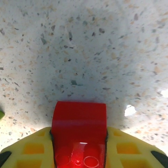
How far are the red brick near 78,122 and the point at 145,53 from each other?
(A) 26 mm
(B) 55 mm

B

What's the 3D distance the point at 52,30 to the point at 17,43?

23 mm

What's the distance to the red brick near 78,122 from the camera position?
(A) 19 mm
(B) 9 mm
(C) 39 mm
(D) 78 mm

D

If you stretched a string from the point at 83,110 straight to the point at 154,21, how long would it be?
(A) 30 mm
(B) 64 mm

B

